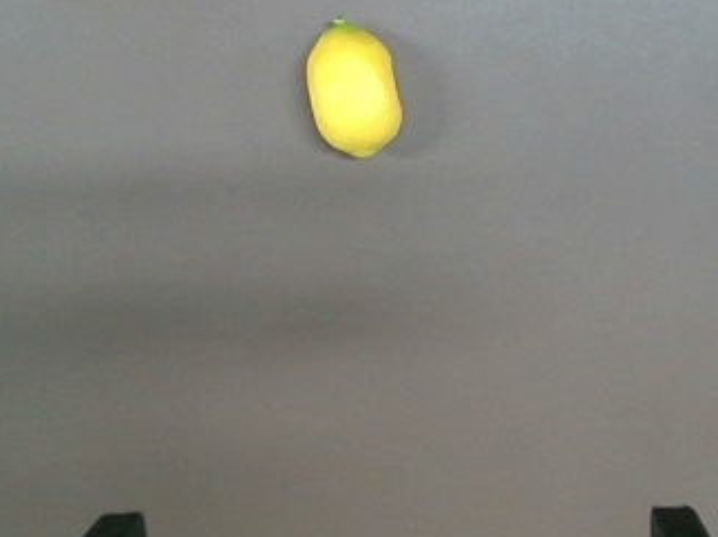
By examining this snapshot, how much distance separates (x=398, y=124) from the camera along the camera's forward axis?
55.4 centimetres

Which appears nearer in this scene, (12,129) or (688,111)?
(688,111)

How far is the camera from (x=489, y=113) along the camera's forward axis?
23.16 inches

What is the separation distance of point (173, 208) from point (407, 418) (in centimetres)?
23.2

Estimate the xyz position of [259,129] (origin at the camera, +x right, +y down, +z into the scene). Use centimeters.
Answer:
(-6.9, -9.8, 60.9)

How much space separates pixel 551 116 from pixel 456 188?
8.5 cm

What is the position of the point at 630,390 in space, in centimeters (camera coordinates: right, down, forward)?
(20.4, 9.1, 63.1)

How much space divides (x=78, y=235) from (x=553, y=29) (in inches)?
14.56

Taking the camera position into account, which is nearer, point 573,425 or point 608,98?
point 608,98

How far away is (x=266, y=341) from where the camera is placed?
0.65 meters

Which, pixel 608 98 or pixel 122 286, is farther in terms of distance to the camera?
pixel 122 286

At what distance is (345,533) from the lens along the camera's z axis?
26.97 inches

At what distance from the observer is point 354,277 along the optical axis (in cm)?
63.0

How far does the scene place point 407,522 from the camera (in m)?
0.68

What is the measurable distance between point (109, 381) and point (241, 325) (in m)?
0.11

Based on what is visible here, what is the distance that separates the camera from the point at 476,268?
61.9 centimetres

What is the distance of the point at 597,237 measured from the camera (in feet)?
1.98

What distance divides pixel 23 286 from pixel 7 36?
180 millimetres

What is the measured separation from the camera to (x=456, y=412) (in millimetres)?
650

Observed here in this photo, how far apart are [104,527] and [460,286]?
488mm

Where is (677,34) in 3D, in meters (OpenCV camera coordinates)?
(0.219, -0.161, 0.560)
